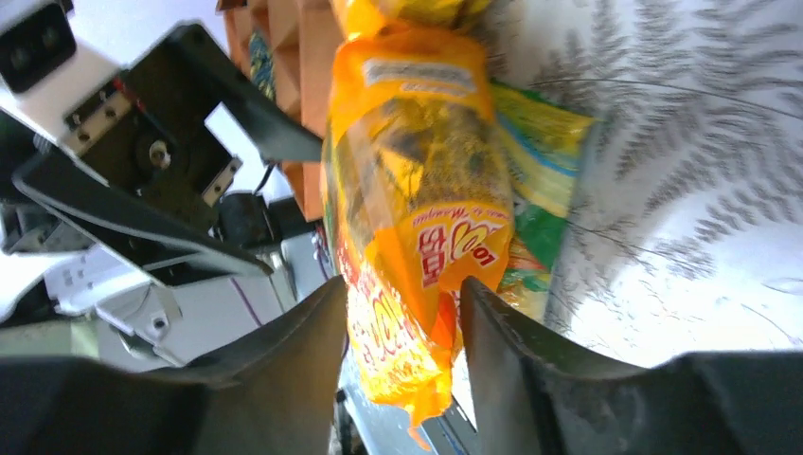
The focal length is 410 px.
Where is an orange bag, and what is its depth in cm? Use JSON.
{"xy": [414, 175], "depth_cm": 15.6}
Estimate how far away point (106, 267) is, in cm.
49.1
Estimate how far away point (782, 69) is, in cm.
11.7
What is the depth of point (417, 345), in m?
0.15
